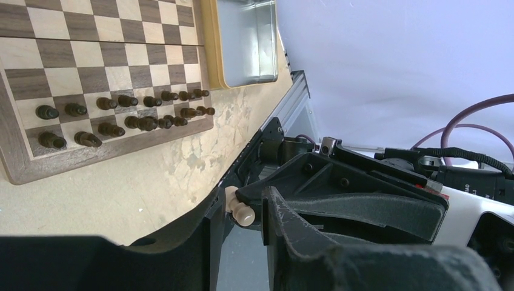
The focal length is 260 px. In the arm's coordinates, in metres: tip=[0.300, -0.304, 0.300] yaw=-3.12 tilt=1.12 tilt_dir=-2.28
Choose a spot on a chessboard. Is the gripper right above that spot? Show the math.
Chessboard: at (106, 96)
Where the gripper would land: (70, 155)
Offset right in the image ≈ 0.042 m
Offset up in the image ≈ 0.071 m
Image right, in the arm's axes = (cos(yaw), sin(yaw)) = (cos(-3.12), sin(-3.12)) = (-1.000, -0.022)
Image up, in the arm's axes = (-sin(yaw), cos(yaw)) = (0.022, -1.000)
Move = offset right × image right + offset up × image up = 0.042 × (-1.000, -0.022) + 0.071 × (0.022, -1.000) = (-0.040, -0.072) m
New position = tip + move = (0.300, -0.304) + (-0.040, -0.072) = (0.260, -0.376) m
Length of the move = √((-0.040)² + (-0.072)²) = 0.082 m
Lined up (within 0.02 m)? 0.082 ≥ 0.02, so no
